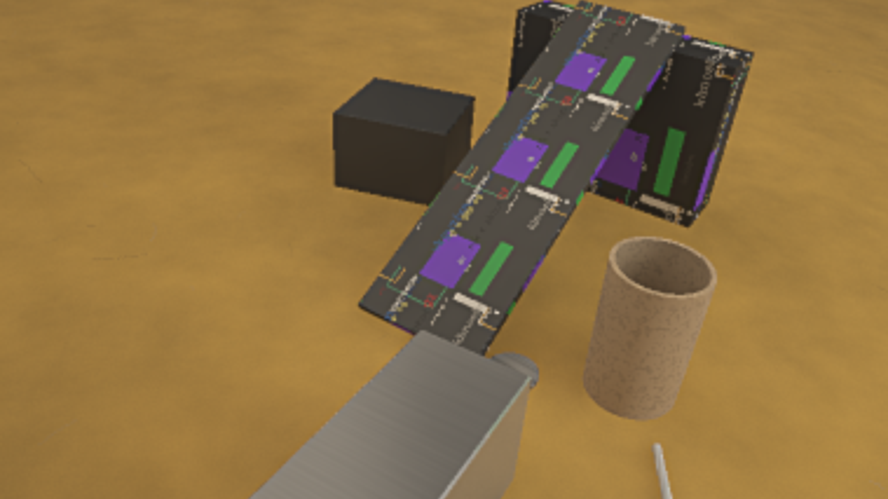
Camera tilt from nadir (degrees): 57°
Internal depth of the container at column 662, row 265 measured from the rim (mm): 57 mm
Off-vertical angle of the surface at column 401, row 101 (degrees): 90°
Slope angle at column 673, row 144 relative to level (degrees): 90°
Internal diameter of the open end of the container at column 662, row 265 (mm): 39 mm
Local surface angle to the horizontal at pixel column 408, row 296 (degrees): 29°
